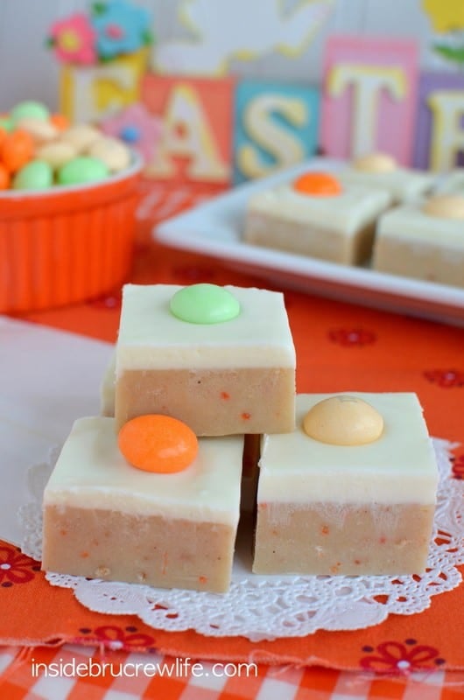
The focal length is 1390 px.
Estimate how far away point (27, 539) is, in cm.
27.7
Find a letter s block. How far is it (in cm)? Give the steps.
Position in the image: (273, 127)
Edges: (237, 183), (298, 85)
Apparent size = sqrt((298 - 237)**2 + (183 - 85)**2) = 115 px
Physical size ~ 4.2 cm
Distance = focal length * physical size / apparent size = 1390 * 4.2 / 115 = 50.8 cm
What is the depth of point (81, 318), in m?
0.388
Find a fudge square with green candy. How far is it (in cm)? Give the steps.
Position in the image: (206, 359)
Edges: (118, 336), (293, 380)
Apparent size = sqrt((293 - 118)**2 + (380 - 336)**2) = 180 px
Physical size ~ 3.6 cm
Distance = focal length * physical size / apparent size = 1390 * 3.6 / 180 = 27.8 cm
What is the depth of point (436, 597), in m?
0.265
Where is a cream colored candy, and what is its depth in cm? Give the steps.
Position in the image: (343, 422)
Edges: (303, 420), (383, 423)
Apparent size = sqrt((383 - 303)**2 + (423 - 420)**2) = 80 px
Physical size ~ 1.6 cm
Distance = focal length * physical size / apparent size = 1390 * 1.6 / 80 = 27.8 cm
